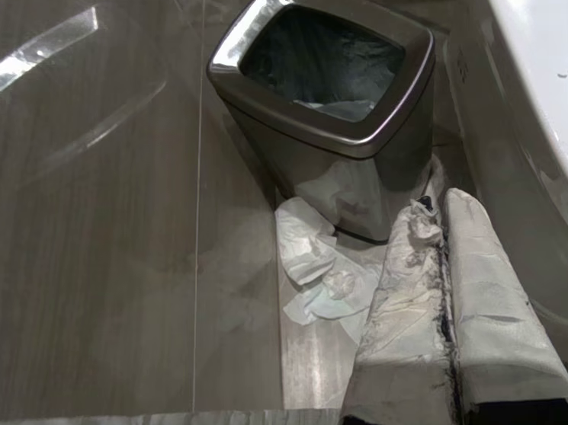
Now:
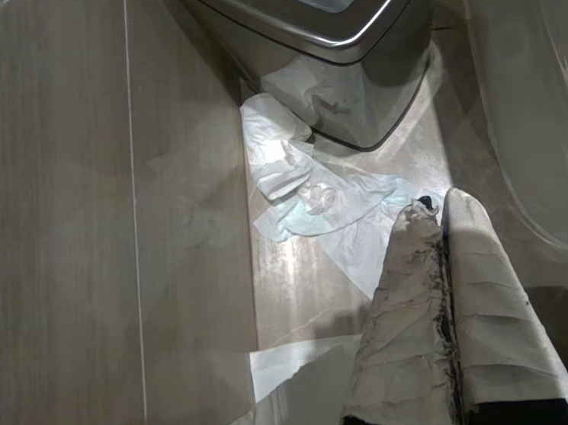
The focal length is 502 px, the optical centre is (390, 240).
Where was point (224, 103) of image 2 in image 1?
[263, 209]
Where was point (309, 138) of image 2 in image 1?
[333, 234]
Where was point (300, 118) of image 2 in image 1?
[325, 218]
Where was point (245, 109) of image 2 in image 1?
[280, 211]
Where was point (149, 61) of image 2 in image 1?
[211, 166]
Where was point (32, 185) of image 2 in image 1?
[135, 237]
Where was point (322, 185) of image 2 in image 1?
[343, 272]
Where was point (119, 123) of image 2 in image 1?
[190, 207]
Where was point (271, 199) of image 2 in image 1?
[300, 285]
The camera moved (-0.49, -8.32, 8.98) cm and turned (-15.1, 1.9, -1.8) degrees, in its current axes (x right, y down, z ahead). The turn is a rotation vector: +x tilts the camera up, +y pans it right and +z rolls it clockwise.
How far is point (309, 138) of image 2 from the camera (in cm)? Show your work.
Match in image 1: (333, 234)
Lens distortion: small
With the camera's turn undone = (333, 234) rotated by (15.1, -1.9, 1.8) degrees = (316, 96)
Shift in y = 96 - 138 = -42 px
Pixels from centre = 96 - 240 = -144 px
Depth = (focal length * move down - pixels from centre * move ahead) / shift = (502 * (-8.32) - (-144) * 8.98) / (-42) = (-4176.64 - (-1293.12)) / (-42) = -2883.52 / (-42) = 68.7 cm
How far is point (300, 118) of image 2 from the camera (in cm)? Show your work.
Match in image 1: (325, 218)
Lens distortion: small
With the camera's turn undone = (325, 218) rotated by (15.1, -1.9, 1.8) degrees = (307, 78)
Shift in y = 78 - 118 = -40 px
Pixels from centre = 78 - 240 = -162 px
Depth = (focal length * move down - pixels from centre * move ahead) / shift = (502 * (-8.32) - (-162) * 8.98) / (-40) = (-4176.64 - (-1454.76)) / (-40) = -2721.88 / (-40) = 68.0 cm
